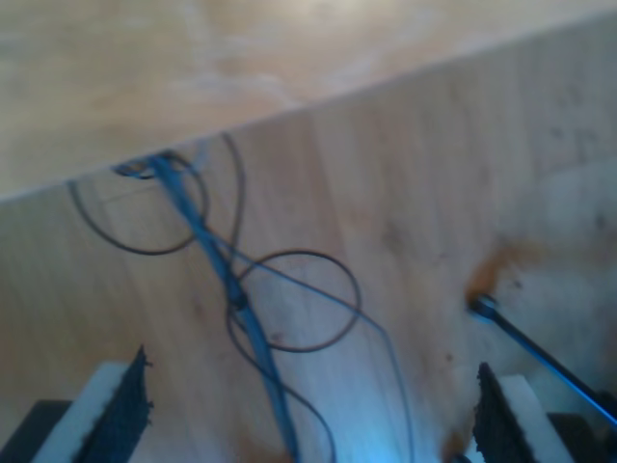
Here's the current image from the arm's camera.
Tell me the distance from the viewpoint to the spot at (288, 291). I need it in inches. About 13.8 inches.
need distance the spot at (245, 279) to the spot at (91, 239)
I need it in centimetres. About 8.7 centimetres.
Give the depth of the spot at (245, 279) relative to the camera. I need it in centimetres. About 34.5 centimetres.
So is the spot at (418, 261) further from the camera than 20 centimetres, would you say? Yes.
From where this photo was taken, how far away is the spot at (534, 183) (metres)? About 0.350 metres.
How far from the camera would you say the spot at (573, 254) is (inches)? About 14.5 inches.
